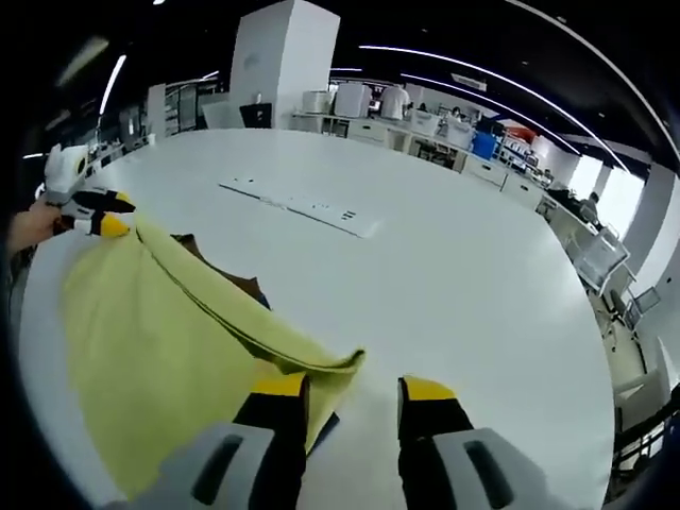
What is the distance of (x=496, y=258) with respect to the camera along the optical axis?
27.9cm

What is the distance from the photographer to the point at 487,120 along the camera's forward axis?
12.274ft

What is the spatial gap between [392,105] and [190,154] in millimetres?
4113

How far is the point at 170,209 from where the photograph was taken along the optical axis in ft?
0.848

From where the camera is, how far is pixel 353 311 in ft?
0.585

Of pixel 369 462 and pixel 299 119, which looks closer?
pixel 369 462

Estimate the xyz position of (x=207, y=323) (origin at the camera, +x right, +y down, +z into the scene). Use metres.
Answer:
(-0.107, 0.038, 0.139)

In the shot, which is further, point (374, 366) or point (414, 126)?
point (414, 126)

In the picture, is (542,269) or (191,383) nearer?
(191,383)

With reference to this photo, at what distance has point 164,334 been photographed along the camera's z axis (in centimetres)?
12.1

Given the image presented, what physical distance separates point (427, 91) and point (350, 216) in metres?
6.675

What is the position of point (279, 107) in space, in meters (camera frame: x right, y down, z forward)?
(-0.840, -1.937, 2.009)

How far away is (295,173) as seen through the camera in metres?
0.395

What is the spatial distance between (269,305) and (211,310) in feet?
0.156

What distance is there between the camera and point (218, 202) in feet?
0.930

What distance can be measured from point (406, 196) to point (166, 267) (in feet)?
1.260

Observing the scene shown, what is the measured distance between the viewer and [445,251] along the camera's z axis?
267 mm

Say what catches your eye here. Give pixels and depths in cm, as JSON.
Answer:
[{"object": "strip", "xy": [300, 206], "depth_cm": 29.5}]
